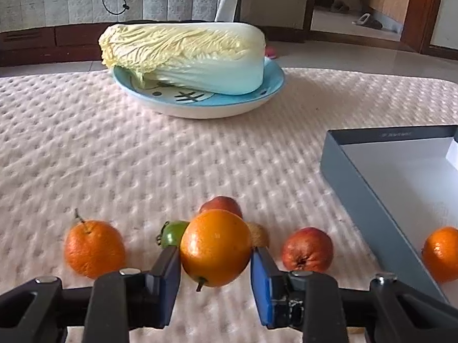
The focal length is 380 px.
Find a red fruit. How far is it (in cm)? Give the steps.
Position in the image: (309, 247)
Opposite edges: (282, 248), (333, 250)
Span in pixels = √((333 - 282)² + (250 - 248)²) = 51 px
Real span ≈ 3.3 cm
Depth = focal length · real span / span in pixels = 380 · 3.3 / 51 = 24.6 cm
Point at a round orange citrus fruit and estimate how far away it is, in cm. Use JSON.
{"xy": [445, 255], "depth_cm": 22.0}
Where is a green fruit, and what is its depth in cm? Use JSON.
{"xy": [170, 229], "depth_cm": 24.5}
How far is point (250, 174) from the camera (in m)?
0.335
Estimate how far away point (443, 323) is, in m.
0.072
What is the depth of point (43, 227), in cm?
26.3
